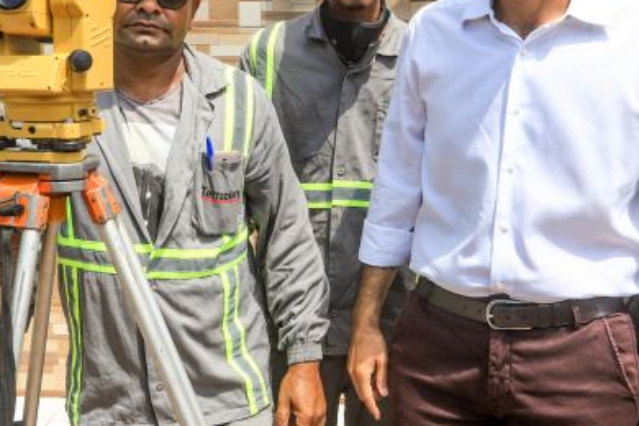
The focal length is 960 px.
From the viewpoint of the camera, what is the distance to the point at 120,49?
2.32 m

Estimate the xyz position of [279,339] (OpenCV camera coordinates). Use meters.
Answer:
(-0.10, 0.32, 2.45)

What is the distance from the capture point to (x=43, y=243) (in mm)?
1934

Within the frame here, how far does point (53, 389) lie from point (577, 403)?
3058 mm

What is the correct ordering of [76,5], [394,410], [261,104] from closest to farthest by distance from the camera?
[76,5] → [394,410] → [261,104]

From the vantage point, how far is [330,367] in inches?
109

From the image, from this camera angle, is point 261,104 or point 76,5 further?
point 261,104

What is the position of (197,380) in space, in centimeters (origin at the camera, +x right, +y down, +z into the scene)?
(-29, 40, 233)

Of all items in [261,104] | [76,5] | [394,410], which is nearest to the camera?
[76,5]

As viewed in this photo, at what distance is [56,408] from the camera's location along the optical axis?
4.22 meters

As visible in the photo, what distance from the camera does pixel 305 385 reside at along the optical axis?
7.74ft

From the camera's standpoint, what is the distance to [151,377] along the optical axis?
2.30m

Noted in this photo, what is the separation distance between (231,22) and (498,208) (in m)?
2.52

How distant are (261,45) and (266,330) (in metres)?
0.89

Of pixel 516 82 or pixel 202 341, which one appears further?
pixel 202 341

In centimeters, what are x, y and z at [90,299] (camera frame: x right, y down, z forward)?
(-54, 20, 232)

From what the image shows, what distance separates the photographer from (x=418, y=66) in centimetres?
206

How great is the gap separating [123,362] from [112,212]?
57cm

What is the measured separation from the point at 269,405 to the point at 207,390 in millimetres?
193

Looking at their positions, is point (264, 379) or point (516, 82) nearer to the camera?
point (516, 82)

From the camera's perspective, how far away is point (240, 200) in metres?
2.38

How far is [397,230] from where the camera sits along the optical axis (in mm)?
2127

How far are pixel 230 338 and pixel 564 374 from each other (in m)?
0.85
